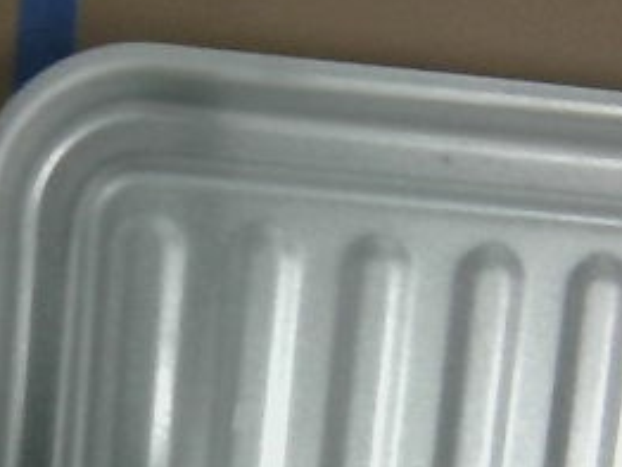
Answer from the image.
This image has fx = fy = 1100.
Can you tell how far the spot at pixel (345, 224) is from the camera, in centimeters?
19.7 centimeters

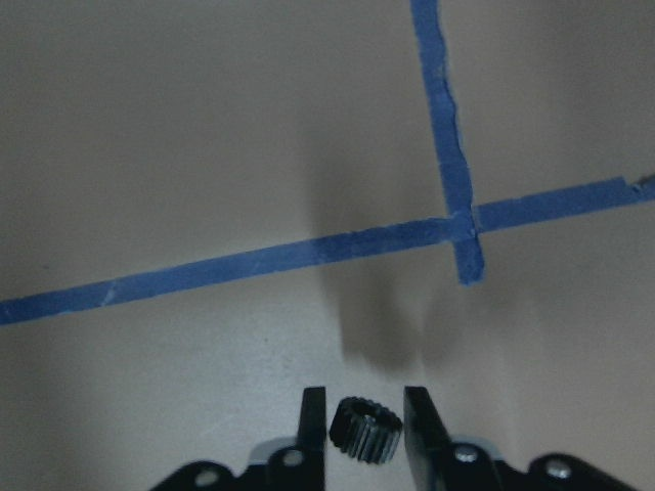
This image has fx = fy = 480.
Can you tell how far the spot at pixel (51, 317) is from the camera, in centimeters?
19.5 centimeters

